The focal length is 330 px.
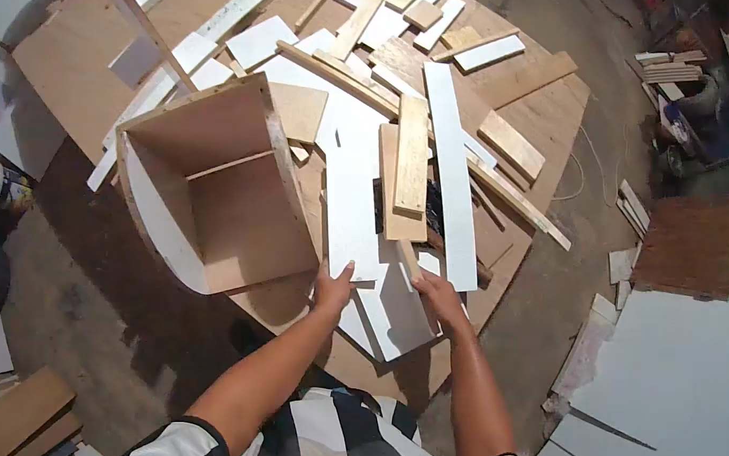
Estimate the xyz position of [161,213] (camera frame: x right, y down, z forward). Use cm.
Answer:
(-37.2, -2.6, 52.1)

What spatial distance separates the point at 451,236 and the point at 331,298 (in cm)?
30.8

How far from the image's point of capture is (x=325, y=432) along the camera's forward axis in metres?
0.372

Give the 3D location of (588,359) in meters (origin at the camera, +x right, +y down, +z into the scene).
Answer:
(1.216, 0.690, 1.345)

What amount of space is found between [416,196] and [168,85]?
2.365 feet

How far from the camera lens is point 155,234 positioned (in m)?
0.488

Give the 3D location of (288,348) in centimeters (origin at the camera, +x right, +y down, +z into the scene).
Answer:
(-10.7, 17.6, 44.5)

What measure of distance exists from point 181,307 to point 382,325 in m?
1.151

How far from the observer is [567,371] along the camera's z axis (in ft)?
4.511

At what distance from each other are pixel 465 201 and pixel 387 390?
1.551 feet

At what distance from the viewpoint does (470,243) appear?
71.6 centimetres

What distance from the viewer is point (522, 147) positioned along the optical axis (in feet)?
2.569

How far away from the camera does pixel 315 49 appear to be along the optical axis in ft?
2.532

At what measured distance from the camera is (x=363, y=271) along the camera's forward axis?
2.306 ft

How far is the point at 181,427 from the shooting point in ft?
0.834

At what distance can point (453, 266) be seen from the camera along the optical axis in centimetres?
70.2

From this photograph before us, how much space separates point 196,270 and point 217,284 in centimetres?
6.6

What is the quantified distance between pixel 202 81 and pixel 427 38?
62.8cm
